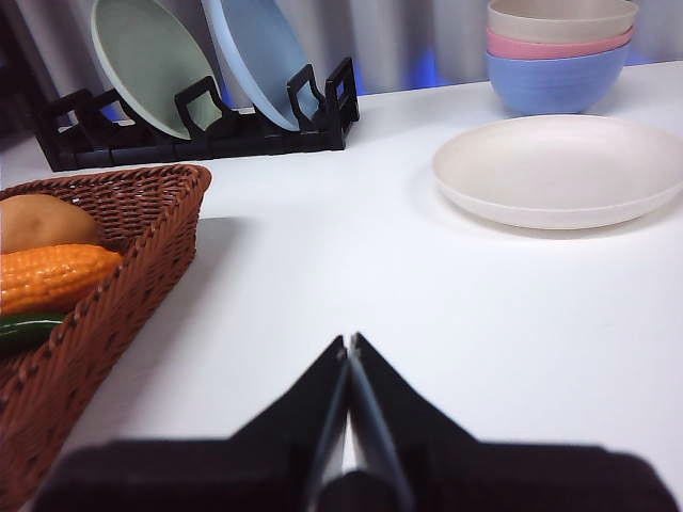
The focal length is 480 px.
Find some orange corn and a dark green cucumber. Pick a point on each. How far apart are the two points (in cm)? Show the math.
Orange corn: pixel (48, 277), depth ≈ 31.4 cm
Dark green cucumber: pixel (25, 331), depth ≈ 29.8 cm
Difference in the image plane ≈ 3.3 cm
Depth difference = 31.4 − 29.8 = 1.6 cm
Distance = √(difference in the image plane² + depth difference²) = √(3.3² + 1.6²) = 3.7 cm
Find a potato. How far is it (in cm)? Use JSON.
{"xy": [36, 219], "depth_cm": 34.0}
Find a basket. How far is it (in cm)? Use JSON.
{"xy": [145, 208], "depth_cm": 41.3}
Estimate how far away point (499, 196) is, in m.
0.413
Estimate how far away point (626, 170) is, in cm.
41.2
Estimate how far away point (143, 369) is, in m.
0.301
